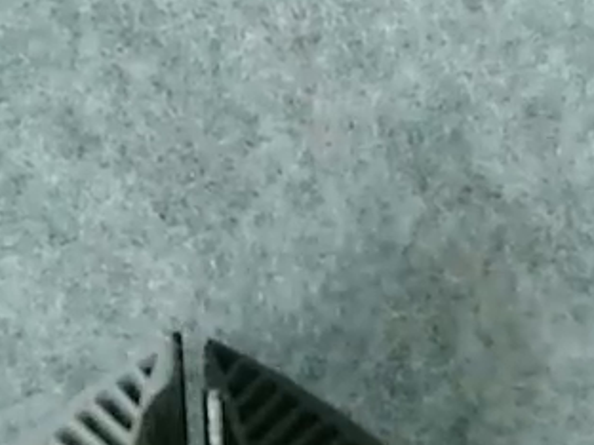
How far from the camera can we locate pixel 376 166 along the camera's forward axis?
154 millimetres

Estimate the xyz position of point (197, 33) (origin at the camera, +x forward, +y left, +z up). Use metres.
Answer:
(0.147, 0.017, 0.032)

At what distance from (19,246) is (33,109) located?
0.073 ft

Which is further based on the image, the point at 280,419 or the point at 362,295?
the point at 362,295

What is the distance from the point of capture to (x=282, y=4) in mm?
151

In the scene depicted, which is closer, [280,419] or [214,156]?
[280,419]

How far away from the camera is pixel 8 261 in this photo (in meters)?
0.137

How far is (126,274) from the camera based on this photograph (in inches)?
5.58

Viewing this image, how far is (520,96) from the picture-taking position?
0.161 metres

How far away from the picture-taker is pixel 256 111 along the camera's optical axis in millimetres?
149

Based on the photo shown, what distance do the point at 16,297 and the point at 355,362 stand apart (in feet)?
0.192

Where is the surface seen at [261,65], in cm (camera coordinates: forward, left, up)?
(15.0, 0.6, 2.7)

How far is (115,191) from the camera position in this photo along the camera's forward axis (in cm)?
14.2

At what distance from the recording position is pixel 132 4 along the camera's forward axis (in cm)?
14.5

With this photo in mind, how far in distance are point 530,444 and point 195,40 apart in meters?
0.094

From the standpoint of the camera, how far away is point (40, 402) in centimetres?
13.7

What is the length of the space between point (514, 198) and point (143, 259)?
6.9 centimetres

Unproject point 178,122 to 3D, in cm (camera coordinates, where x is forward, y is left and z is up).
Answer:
(14.6, 2.0, 1.7)

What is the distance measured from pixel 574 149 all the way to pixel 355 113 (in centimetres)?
4.3

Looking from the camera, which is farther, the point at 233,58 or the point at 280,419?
the point at 233,58

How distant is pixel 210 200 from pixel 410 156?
37 mm
